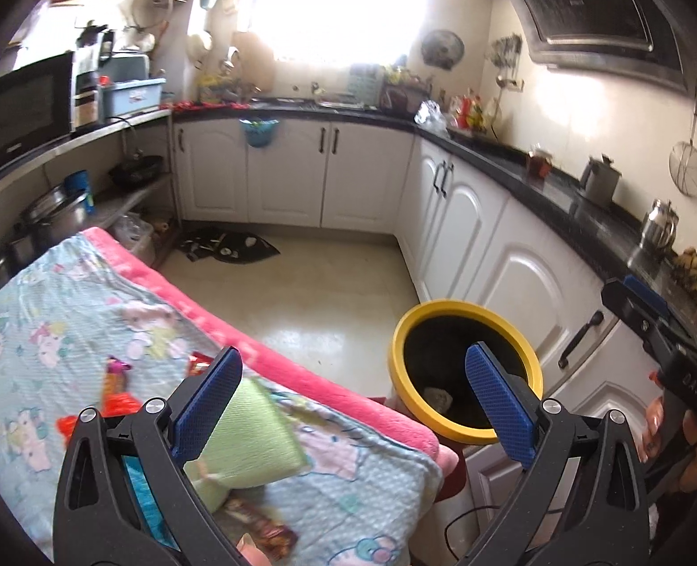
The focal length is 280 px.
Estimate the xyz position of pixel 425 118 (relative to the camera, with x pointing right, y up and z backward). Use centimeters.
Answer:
(39.1, 83.5, -118.6)

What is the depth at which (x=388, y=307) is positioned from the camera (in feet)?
4.052

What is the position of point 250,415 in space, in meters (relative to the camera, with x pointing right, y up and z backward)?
(-0.069, -0.094, -0.170)

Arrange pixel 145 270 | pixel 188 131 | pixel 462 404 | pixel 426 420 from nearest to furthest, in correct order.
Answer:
pixel 426 420
pixel 145 270
pixel 462 404
pixel 188 131

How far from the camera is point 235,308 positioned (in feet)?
3.585

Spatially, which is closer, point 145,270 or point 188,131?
point 145,270

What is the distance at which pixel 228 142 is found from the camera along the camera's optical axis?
1.154m

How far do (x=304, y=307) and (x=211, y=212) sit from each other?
2.673 feet

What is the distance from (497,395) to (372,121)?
52.62 inches

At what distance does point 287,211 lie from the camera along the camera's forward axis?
1.433m

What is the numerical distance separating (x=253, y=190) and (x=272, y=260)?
0.390m

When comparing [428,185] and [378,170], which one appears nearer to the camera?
[428,185]

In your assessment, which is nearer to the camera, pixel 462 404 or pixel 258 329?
pixel 462 404

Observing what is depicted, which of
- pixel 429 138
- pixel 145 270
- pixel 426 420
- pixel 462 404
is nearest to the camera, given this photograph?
pixel 426 420

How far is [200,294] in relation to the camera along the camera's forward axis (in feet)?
3.654

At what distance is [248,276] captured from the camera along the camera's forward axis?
1.261m

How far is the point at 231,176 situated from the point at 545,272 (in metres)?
1.409

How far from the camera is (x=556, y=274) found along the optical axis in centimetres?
40.0

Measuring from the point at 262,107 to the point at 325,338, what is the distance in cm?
110.4

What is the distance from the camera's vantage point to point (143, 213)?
45.37 inches

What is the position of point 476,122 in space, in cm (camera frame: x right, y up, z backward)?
(73.5, 91.0, -125.4)

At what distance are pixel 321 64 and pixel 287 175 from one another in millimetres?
875

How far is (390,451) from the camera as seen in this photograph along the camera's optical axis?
8.73 inches
